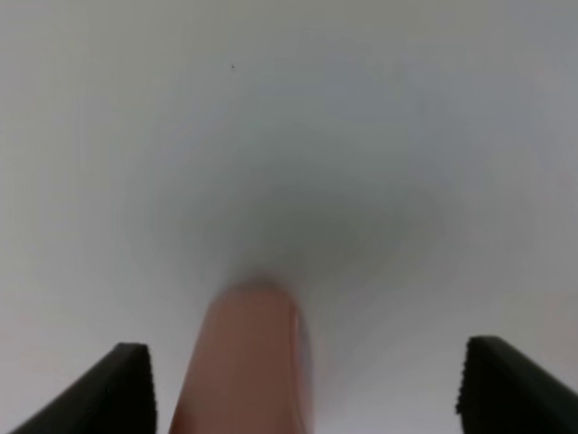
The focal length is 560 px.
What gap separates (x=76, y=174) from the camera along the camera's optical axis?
0.527 feet

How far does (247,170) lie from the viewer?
161mm

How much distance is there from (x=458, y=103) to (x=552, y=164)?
1.29 inches

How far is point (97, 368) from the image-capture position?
10.5 cm

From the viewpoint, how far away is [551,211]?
16.6 centimetres

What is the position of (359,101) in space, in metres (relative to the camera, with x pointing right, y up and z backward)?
(0.020, 0.032, -0.158)

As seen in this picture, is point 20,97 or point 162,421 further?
point 162,421

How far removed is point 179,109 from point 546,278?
11.9 centimetres

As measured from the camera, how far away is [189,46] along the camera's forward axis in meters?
0.15

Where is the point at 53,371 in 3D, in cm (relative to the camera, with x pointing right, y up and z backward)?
(-7.1, -4.7, -17.3)

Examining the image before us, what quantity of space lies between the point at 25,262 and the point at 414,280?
11.4 centimetres

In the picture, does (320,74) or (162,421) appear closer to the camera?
(320,74)

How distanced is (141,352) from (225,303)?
5.1cm

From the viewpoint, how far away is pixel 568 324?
17.3cm

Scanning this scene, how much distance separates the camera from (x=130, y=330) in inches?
6.73

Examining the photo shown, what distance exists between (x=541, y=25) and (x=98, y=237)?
137 mm

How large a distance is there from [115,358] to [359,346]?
0.281 ft

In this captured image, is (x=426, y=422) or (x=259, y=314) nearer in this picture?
(x=259, y=314)

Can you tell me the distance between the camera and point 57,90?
15.6 cm

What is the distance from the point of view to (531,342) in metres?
0.17

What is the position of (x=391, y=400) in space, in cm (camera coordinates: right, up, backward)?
(3.2, -5.7, -17.8)
